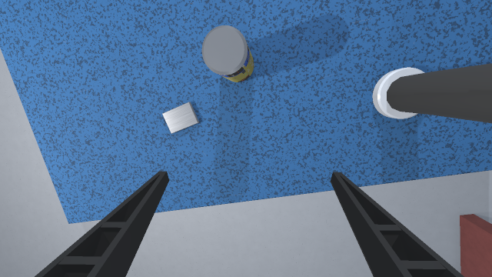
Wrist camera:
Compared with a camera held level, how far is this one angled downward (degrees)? 77
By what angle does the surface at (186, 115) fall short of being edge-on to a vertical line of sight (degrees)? 90
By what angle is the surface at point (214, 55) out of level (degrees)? 0
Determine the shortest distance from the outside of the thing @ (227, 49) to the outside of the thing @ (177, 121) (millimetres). 93
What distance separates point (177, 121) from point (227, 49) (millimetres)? 210
